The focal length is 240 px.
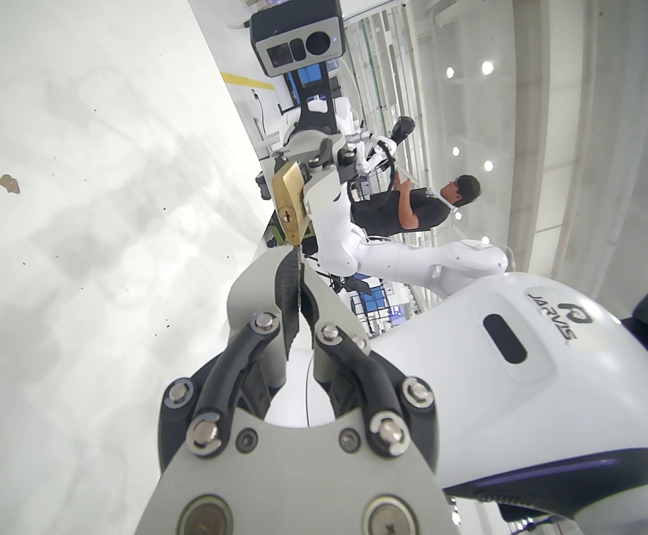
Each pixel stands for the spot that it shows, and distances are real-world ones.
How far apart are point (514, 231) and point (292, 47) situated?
207.01 inches

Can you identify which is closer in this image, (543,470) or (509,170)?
(543,470)

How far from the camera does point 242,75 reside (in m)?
2.687

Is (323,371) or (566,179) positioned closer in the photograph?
(323,371)

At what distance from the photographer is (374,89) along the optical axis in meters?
4.819

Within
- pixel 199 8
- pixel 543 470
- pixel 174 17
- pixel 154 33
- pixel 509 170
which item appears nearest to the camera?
pixel 543 470

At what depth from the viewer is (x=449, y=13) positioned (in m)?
3.585

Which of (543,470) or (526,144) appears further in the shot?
(526,144)

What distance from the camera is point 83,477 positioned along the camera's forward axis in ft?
0.478

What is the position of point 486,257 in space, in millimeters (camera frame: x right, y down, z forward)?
(334, -23, 439)

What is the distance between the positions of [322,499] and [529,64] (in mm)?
4737

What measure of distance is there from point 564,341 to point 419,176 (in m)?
6.099

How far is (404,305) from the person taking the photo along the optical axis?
5.225 m

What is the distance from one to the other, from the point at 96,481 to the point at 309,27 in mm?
350

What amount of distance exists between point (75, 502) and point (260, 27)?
0.348 meters

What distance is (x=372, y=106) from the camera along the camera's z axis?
4.986 metres

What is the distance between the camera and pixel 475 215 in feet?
15.806

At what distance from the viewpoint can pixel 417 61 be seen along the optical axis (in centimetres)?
431.0

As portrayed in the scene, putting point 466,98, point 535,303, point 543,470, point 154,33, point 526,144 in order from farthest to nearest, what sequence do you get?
1. point 466,98
2. point 526,144
3. point 154,33
4. point 535,303
5. point 543,470

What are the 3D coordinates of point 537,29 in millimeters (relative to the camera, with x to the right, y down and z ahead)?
(2737, -2852, 2432)

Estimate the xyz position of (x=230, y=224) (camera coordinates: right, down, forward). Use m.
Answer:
(-0.137, -0.081, 0.435)

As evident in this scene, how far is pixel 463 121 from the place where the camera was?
429.0 centimetres

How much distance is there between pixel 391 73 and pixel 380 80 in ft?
0.740
